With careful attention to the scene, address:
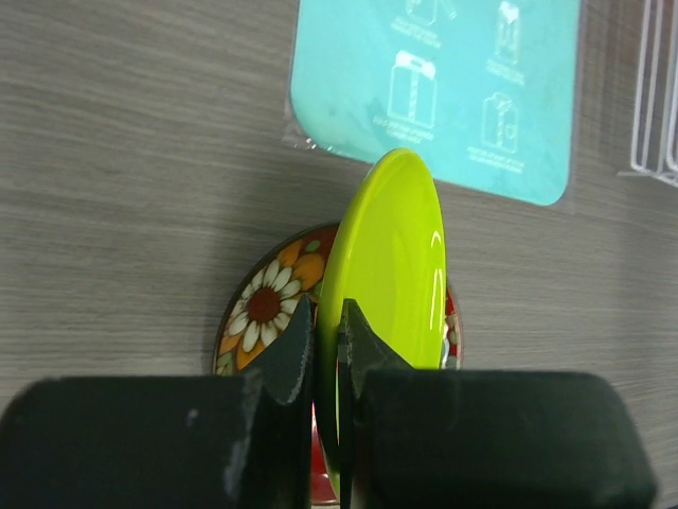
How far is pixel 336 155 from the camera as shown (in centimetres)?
24.8

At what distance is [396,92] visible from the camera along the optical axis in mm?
268

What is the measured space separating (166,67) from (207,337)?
137 millimetres

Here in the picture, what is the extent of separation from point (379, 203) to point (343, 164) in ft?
0.244

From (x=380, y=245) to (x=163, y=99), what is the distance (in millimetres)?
129

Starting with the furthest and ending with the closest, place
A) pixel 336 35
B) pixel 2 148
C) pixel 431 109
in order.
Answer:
pixel 431 109 → pixel 336 35 → pixel 2 148

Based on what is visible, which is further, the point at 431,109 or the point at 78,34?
the point at 431,109

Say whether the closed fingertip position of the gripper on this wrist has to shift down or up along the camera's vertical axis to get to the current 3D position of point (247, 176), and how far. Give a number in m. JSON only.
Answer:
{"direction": "up", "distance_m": 0.061}

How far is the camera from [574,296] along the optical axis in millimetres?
355

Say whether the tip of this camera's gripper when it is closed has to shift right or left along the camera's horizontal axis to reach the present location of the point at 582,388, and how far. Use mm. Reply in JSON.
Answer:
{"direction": "right", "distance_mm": 24}

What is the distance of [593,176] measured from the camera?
1.203ft

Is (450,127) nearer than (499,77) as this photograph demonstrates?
Yes

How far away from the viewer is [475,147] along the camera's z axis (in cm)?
30.0

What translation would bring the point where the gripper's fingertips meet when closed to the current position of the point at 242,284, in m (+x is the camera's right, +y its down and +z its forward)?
(-0.045, -0.004, 0.057)

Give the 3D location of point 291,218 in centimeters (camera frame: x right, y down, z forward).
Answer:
(-2.7, -2.1, 23.5)

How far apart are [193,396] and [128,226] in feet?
0.616

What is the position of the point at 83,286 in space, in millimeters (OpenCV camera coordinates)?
(-117, 14, 188)

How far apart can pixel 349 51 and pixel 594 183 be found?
0.257 m

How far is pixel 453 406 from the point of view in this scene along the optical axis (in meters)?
0.033

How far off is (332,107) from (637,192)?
1.088 feet

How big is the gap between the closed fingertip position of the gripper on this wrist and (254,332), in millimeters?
73

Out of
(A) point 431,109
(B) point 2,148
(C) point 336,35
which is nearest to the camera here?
(B) point 2,148

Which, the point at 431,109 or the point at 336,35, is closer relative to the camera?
the point at 336,35

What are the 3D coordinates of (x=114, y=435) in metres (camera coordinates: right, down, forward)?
(-0.017, 0.014, 0.031)

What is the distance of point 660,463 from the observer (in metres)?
0.421

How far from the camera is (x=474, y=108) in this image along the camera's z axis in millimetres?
299

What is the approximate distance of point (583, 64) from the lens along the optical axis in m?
0.360
